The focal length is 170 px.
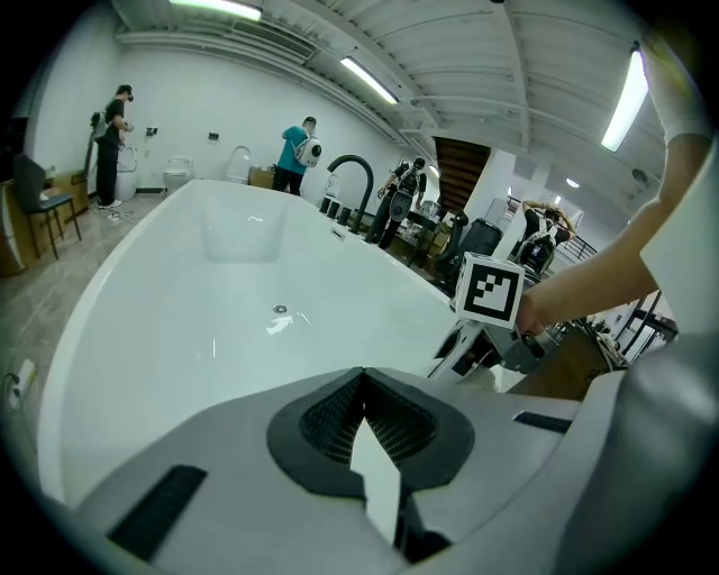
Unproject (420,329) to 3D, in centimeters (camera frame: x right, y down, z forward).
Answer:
(17.6, 12.7, 47.2)

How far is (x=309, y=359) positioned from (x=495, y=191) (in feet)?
14.779

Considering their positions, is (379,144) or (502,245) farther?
(379,144)

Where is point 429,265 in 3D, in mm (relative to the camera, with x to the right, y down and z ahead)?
(1247, -374, 2924)

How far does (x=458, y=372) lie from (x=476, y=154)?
13.673ft

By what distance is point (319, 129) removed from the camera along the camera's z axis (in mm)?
2536

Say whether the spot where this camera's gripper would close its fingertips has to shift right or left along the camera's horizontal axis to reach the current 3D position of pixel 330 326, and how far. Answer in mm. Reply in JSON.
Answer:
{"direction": "left", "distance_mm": 136}

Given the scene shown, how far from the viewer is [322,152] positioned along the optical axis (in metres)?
2.862

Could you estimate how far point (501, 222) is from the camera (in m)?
3.048

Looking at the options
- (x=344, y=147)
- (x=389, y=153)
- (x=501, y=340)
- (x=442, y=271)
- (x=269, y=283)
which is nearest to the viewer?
(x=501, y=340)

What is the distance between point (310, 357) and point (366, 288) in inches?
13.83

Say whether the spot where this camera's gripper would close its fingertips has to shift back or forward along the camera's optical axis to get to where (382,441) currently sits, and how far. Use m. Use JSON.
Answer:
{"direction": "back", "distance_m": 0.026}

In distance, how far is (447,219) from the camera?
11.039ft

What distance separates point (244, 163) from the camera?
2042 mm

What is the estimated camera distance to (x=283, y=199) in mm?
1038

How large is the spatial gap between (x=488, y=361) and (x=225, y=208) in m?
1.290

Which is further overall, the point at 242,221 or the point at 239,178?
the point at 239,178

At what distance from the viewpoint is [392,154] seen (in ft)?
12.332

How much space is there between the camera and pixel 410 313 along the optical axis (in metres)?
0.495

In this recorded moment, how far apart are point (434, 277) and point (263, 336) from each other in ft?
9.342

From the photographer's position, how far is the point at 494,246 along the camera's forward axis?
2359 millimetres

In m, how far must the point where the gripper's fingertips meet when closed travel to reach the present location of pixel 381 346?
0.476

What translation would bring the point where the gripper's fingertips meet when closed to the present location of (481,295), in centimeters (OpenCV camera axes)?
(11.8, -4.3, 4.5)

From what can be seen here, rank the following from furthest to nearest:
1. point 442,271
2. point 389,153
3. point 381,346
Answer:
1. point 389,153
2. point 442,271
3. point 381,346

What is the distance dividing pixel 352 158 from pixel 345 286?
1.552 ft

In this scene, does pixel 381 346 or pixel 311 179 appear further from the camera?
pixel 311 179

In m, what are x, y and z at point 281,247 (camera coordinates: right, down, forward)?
(-0.538, -0.264, 1.083)
